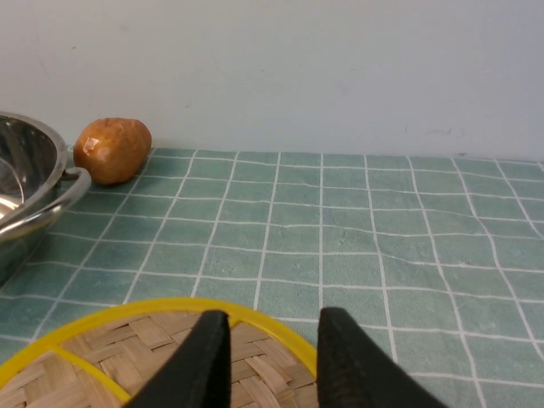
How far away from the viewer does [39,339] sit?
0.318 metres

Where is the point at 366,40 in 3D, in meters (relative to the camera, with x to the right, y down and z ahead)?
(0.089, -0.155, 0.496)

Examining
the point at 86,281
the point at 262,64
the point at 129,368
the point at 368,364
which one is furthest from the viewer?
the point at 262,64

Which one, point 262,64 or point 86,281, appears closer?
point 86,281

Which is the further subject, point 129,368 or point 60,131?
point 60,131

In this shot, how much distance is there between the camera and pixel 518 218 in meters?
0.457

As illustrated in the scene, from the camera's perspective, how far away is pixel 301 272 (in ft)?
1.277

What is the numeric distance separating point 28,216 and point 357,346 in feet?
0.921

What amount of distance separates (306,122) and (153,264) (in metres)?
0.241

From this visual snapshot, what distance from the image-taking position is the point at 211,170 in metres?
0.532

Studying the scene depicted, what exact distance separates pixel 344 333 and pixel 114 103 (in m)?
0.514

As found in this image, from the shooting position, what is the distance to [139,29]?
1.678 feet

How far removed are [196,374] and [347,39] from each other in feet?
1.507

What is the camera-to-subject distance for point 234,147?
22.63 inches

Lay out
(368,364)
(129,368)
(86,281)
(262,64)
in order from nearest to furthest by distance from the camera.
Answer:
(368,364), (129,368), (86,281), (262,64)

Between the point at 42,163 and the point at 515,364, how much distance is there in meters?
0.386

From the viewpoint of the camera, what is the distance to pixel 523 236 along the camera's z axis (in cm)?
43.3

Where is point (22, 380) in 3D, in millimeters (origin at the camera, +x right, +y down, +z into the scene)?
(-142, 101, 289)

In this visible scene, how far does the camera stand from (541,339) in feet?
1.104

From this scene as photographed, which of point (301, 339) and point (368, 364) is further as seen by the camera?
point (301, 339)

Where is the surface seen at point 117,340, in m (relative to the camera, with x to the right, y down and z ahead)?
(-0.097, 0.085, 0.318)

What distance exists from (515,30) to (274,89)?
22.9 cm

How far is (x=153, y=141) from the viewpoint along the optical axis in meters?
0.580
